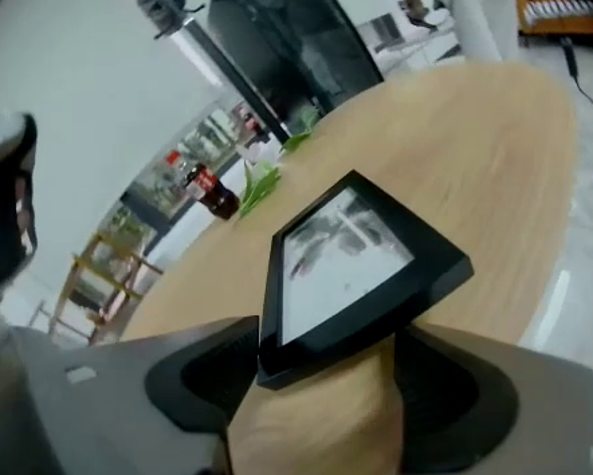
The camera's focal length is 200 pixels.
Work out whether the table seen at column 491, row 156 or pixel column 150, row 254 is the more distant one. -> pixel column 150, row 254
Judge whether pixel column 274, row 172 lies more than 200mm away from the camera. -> yes
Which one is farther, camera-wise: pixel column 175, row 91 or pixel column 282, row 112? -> pixel column 175, row 91
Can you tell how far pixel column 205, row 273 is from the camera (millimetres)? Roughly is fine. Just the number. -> 311
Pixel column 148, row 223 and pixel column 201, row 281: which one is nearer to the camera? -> pixel column 201, row 281
